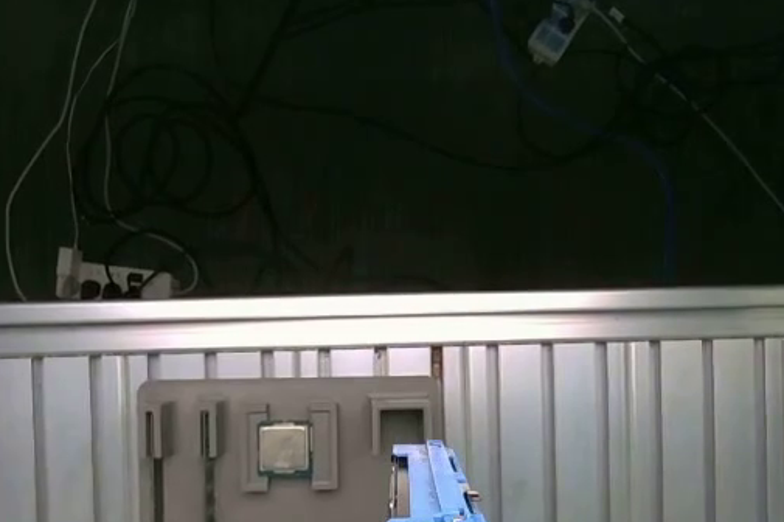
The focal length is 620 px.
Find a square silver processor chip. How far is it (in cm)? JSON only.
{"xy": [284, 441], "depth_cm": 41.3}
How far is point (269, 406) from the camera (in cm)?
42.0
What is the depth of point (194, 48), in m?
1.249
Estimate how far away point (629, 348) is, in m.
0.447
